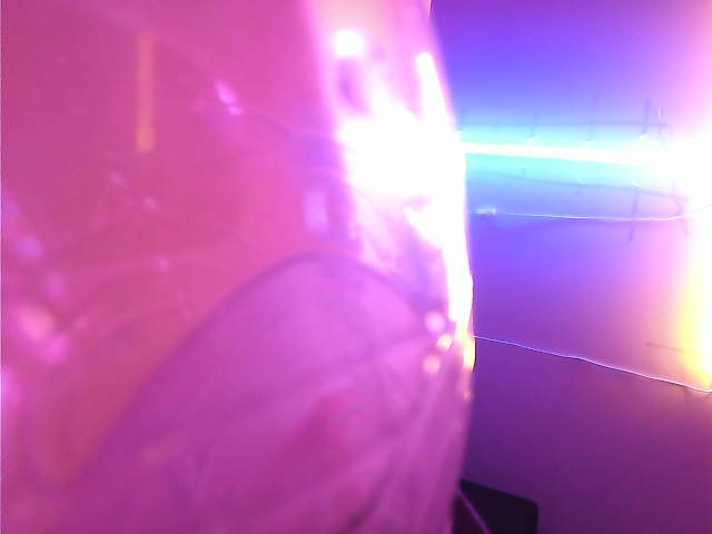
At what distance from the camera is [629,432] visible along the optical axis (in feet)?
5.002

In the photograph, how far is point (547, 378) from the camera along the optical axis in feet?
5.234

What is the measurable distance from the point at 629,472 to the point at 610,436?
0.379 feet

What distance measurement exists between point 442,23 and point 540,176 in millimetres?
595

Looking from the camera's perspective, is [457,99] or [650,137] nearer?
[650,137]

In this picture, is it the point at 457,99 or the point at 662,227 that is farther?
the point at 457,99

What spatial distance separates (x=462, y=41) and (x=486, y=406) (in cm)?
118.6

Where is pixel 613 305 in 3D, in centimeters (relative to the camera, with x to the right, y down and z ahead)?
(75.4, 12.0, 152.8)

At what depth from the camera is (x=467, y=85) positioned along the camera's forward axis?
164.0 cm

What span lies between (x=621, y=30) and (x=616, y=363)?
978mm

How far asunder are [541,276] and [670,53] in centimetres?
72.4

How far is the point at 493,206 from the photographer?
1.632 metres

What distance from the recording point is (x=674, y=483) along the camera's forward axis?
4.878 ft

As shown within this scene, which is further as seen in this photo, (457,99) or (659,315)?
(457,99)

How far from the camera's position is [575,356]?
1.567m

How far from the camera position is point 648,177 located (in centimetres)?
147.4

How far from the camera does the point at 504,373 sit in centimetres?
163.7

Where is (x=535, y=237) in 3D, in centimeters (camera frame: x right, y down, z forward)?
(54.4, -8.8, 159.3)

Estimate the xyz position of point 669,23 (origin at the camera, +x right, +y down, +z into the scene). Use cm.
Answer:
(86.9, -68.4, 143.2)

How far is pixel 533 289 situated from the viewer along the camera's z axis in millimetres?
1601

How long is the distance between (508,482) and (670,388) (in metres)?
0.566
